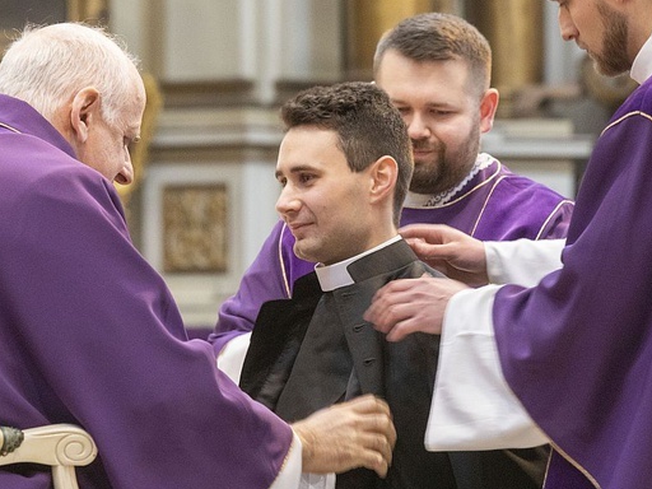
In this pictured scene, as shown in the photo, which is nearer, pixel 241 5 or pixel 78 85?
pixel 78 85

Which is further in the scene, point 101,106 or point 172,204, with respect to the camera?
point 172,204

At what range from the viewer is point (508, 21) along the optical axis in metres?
16.4

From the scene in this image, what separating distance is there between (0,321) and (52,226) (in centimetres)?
19

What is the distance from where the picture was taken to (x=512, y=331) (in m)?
5.77

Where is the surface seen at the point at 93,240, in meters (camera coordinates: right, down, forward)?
(-0.41, -0.01, 5.67)

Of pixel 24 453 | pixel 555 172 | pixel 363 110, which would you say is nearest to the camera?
pixel 24 453

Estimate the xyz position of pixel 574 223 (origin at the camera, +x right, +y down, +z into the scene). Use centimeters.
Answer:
(45, -4, 583)

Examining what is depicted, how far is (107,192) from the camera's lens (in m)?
5.84

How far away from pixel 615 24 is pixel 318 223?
864mm

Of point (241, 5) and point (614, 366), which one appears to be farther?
point (241, 5)

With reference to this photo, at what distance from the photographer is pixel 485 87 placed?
304 inches

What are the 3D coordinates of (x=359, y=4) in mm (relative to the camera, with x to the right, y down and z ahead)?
(167, -1191, 16119)

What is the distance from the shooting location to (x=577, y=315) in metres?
5.58

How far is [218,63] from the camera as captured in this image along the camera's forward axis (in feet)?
52.4

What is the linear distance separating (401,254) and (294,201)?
9.5 inches

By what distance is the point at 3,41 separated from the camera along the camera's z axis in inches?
640

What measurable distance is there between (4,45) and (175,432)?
10.6 meters

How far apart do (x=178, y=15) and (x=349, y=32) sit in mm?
905

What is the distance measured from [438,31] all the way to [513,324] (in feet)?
6.39

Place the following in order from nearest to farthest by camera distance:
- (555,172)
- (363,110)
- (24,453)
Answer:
(24,453)
(363,110)
(555,172)

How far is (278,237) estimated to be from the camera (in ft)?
25.4

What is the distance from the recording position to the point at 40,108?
20.3 feet
